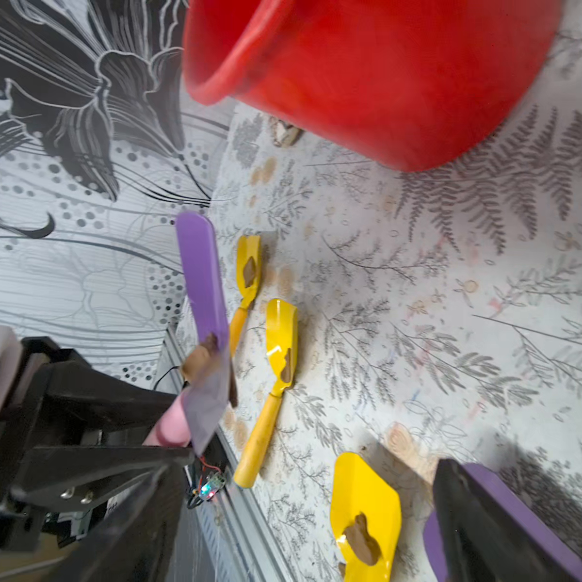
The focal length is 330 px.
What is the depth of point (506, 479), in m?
0.20
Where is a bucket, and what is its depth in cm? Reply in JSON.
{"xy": [376, 75], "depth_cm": 17.0}
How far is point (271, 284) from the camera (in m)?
0.44
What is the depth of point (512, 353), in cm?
20.2
